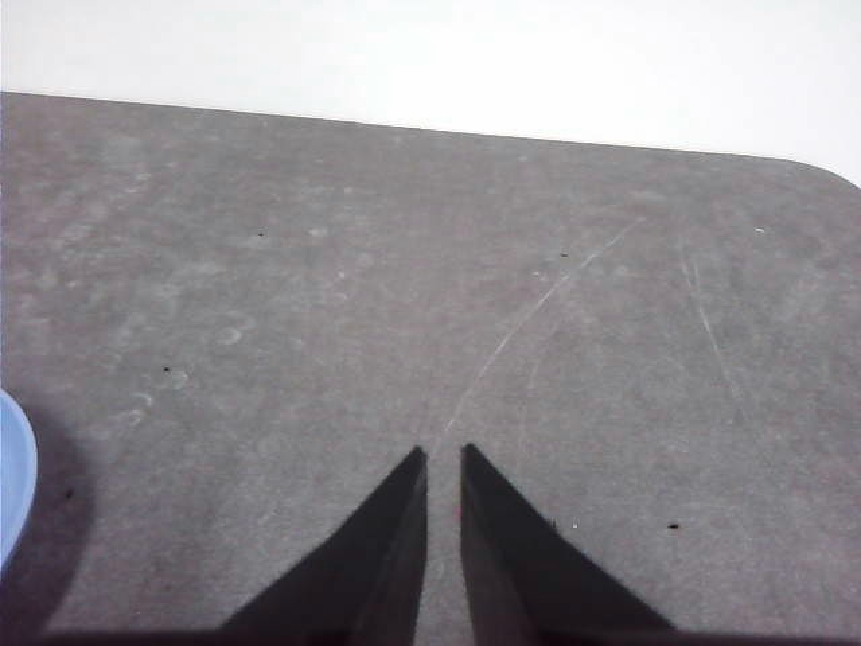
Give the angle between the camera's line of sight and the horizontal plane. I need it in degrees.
34
